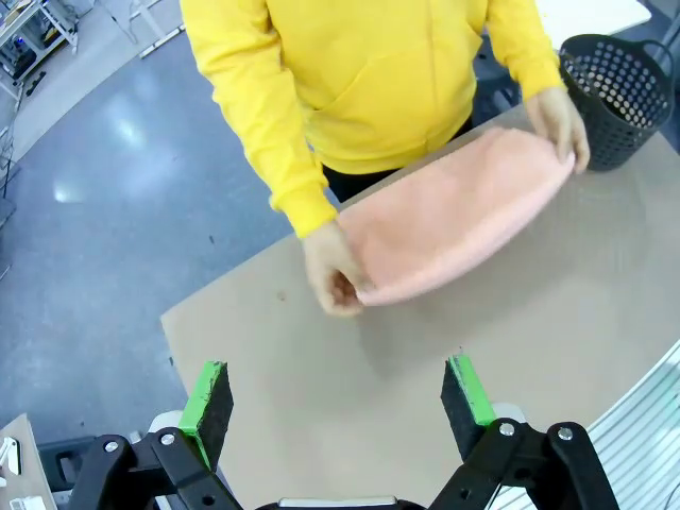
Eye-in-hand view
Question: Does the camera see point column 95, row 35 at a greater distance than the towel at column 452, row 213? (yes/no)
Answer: yes

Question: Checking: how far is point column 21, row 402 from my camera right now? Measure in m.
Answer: around 1.742 metres

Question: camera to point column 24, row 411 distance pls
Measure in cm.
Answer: around 172.0 centimetres

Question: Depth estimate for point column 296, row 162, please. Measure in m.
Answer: around 0.508 metres

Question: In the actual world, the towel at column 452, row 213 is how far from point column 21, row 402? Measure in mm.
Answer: around 2679 millimetres

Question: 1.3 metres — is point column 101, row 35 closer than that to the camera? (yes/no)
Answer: no

